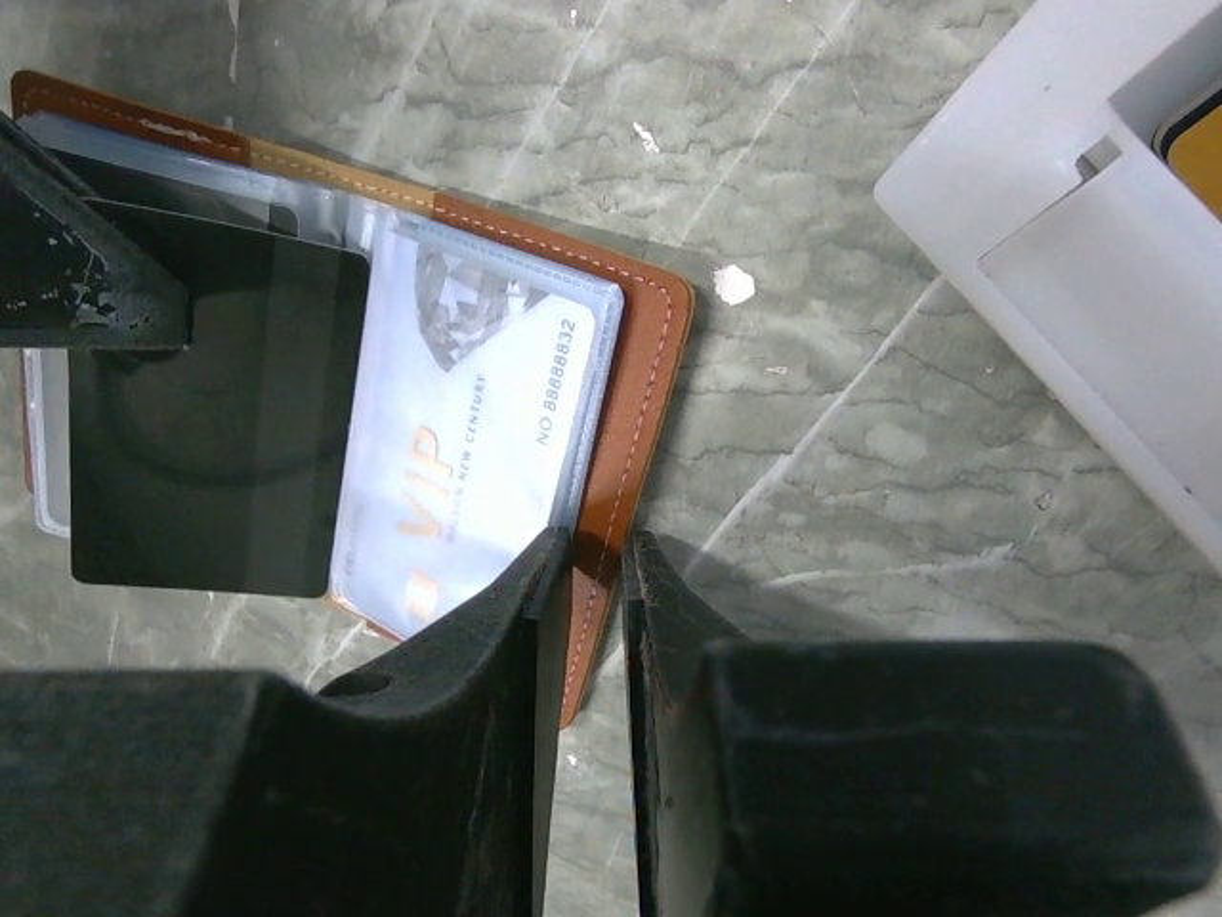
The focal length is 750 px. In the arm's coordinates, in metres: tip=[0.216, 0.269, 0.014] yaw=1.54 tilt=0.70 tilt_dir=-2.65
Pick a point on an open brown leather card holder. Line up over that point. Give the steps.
Open brown leather card holder: pixel (646, 363)
Spot straight below the gripper: (609, 537)
Error right in the picture ≈ 0.007 m
Error up in the picture ≈ 0.035 m
Picture right, in the arm's axes = (cos(yaw), sin(yaw)) = (cos(1.54), sin(1.54)) = (0.031, 1.000)
Picture up, in the arm's axes = (-sin(yaw), cos(yaw)) = (-1.000, 0.031)
Move = error right × picture right + error up × picture up = 0.007 × (0.031, 1.000) + 0.035 × (-1.000, 0.031) = (-0.035, 0.008) m
Target = tip + move = (0.216, 0.269) + (-0.035, 0.008) = (0.181, 0.277) m
Distance to move = √((-0.035)² + 0.008²) = 0.036 m
Lined up to begin with (within 0.02 m)? 0.036 ≥ 0.02, so no
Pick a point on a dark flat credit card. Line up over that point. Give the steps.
Dark flat credit card: pixel (220, 411)
Spot straight below the gripper: (609, 537)
Error right in the picture ≈ -0.081 m
Error up in the picture ≈ 0.022 m
Picture right, in the arm's axes = (cos(yaw), sin(yaw)) = (cos(1.54), sin(1.54)) = (0.031, 1.000)
Picture up, in the arm's axes = (-sin(yaw), cos(yaw)) = (-1.000, 0.031)
Move = error right × picture right + error up × picture up = -0.081 × (0.031, 1.000) + 0.022 × (-1.000, 0.031) = (-0.025, -0.080) m
Target = tip + move = (0.216, 0.269) + (-0.025, -0.080) = (0.191, 0.189) m
Distance to move = √((-0.025)² + (-0.080)²) = 0.084 m
Lined up to begin with (within 0.02 m)? 0.084 ≥ 0.02, so no
